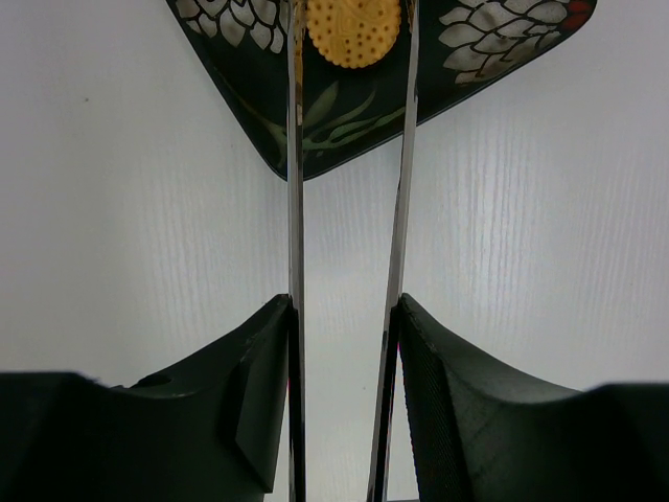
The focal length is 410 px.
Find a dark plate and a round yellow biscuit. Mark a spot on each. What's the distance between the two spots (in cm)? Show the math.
Dark plate: pixel (475, 41), depth ≈ 21.8 cm
Round yellow biscuit: pixel (351, 31), depth ≈ 20.6 cm
Difference across the image ≈ 6.7 cm
Depth difference = 21.8 − 20.6 = 1.2 cm
Total distance = √(difference across the image² + depth difference²) = √(6.7² + 1.2²) = 6.8 cm
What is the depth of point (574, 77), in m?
0.237
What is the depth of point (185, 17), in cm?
20.2
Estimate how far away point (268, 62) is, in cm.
22.1
